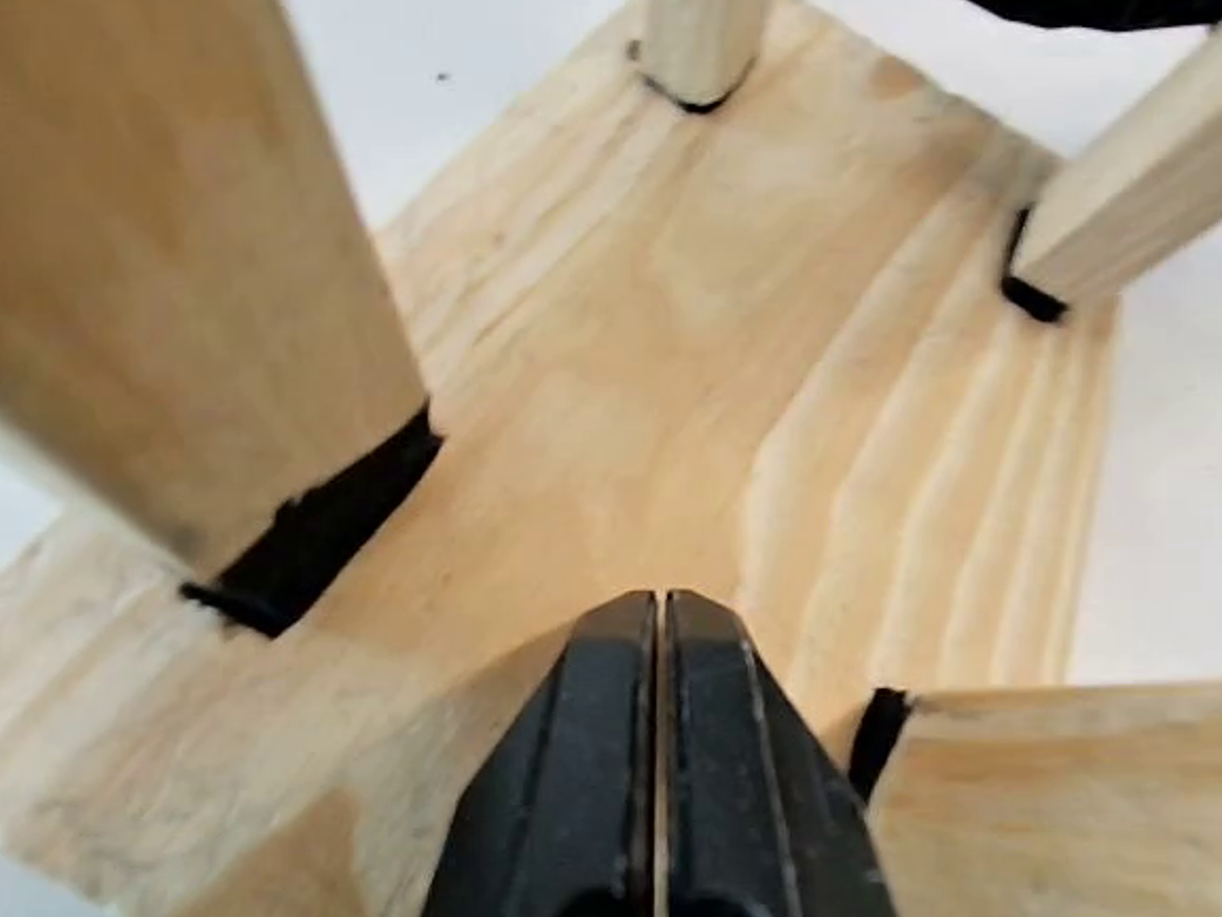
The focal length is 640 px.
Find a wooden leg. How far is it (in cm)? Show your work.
Pixel: (702, 32)
Endpoints: (642, 50), (757, 50)
Size in the image = 757 − 642 = 115 px
Real size ≈ 2.6 cm
Depth = focal length × real size ÷ size in the image = 640 × 2.6 ÷ 115 = 14.5 cm
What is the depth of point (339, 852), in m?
0.083
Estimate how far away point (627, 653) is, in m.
0.077
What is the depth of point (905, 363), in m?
0.133
